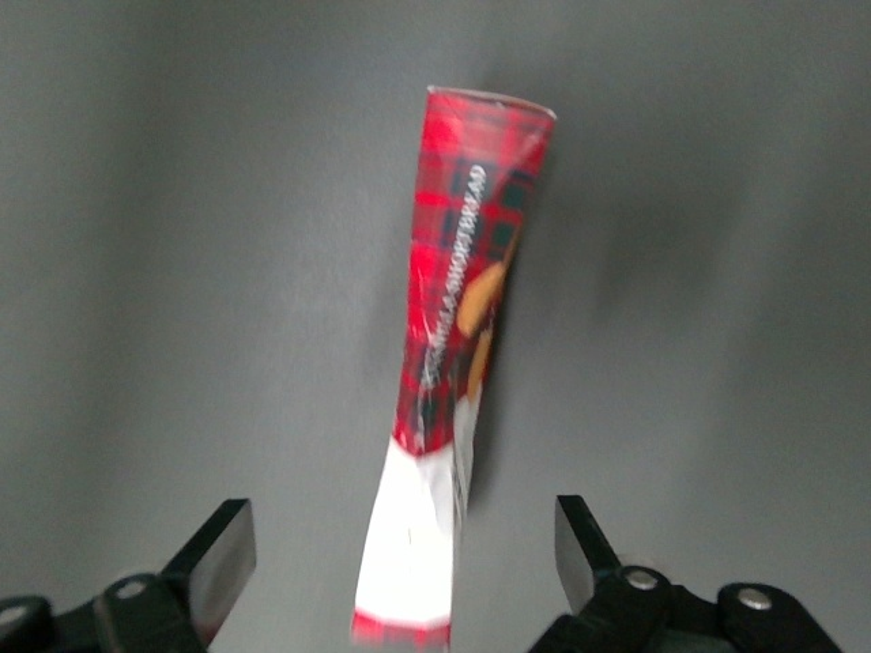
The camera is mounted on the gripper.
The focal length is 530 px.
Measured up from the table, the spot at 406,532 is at 4 in.
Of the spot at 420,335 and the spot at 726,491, the spot at 726,491 is lower.
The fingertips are 5 in off the table.
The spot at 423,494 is 4 in above the table.
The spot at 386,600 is 4 in above the table.
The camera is 11 in above the table.
